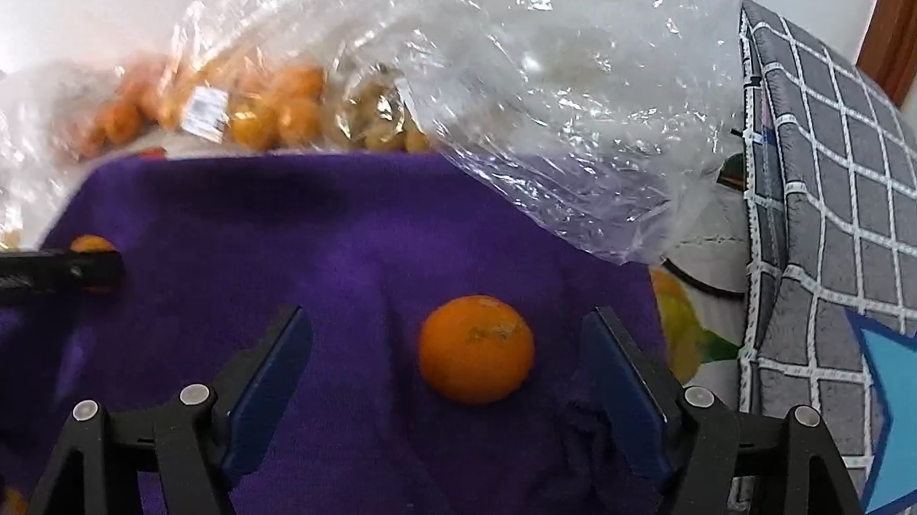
In the image, to move the purple towel at pixel (391, 498) to the big orange at pixel (478, 349), is the direction down or up?
Answer: Up.
Is a finger opening of 2.1 cm too small for the big orange at pixel (478, 349)?
Answer: Yes.
